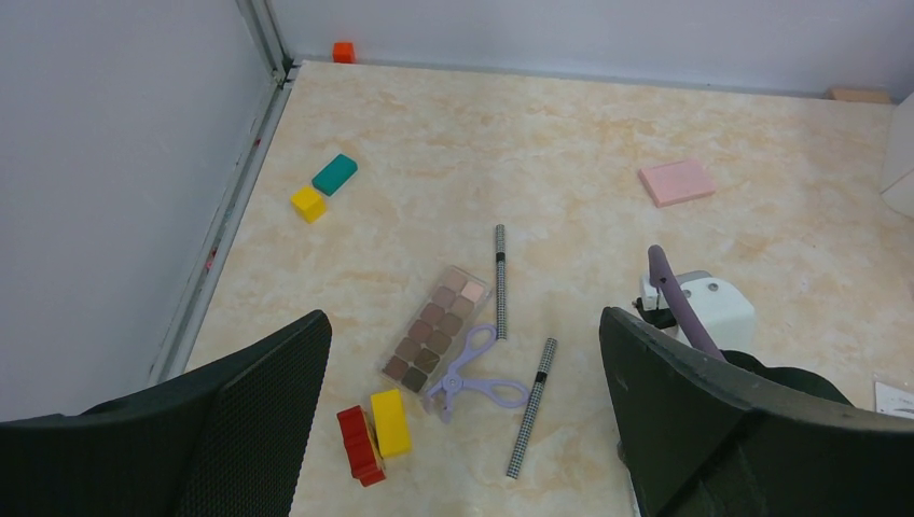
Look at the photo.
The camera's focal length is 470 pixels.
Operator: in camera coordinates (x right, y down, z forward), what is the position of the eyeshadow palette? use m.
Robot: (-0.035, 0.083, 0.438)
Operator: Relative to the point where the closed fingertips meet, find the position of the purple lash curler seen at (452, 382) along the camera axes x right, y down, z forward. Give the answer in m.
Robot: (-0.011, 0.091, 0.264)
